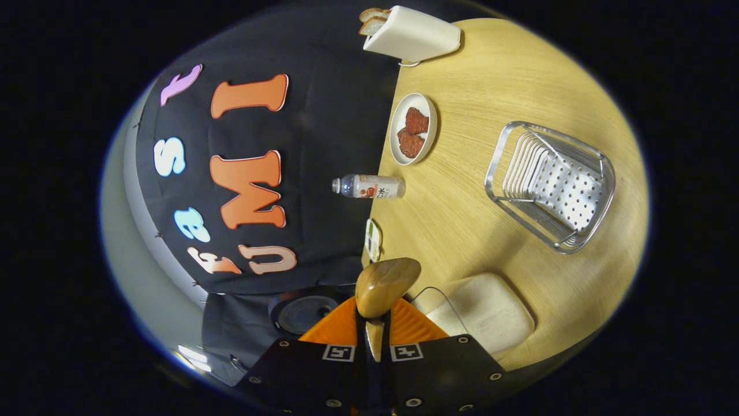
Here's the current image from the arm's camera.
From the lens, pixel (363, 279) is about 10.5 cm away.
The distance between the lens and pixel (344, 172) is 75.7 cm.
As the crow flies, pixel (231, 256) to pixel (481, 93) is 129.2 cm.
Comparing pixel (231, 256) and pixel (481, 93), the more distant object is pixel (231, 256).
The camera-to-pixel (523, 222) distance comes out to 18.4 cm.
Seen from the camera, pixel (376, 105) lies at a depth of 60.7 cm.
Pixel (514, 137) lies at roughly 18.4 cm from the camera.
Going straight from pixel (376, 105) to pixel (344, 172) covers 34.4 cm.
